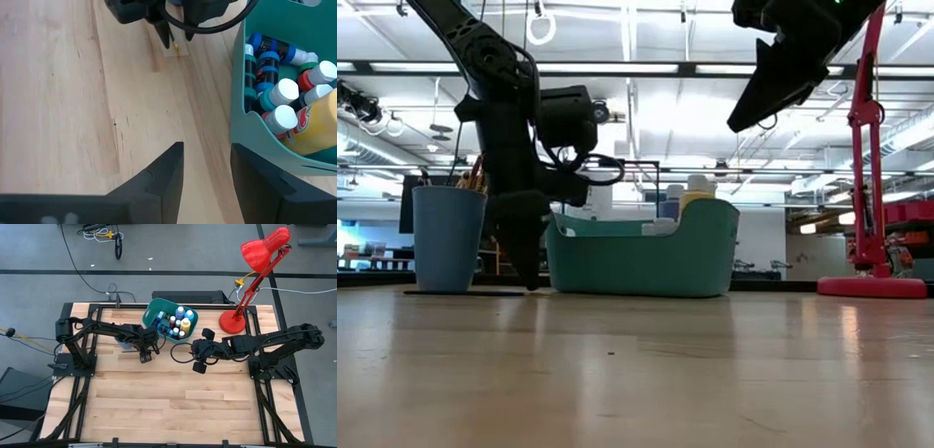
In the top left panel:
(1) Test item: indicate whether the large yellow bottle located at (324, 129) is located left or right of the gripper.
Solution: right
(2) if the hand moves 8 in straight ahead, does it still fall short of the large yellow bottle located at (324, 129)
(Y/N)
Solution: N
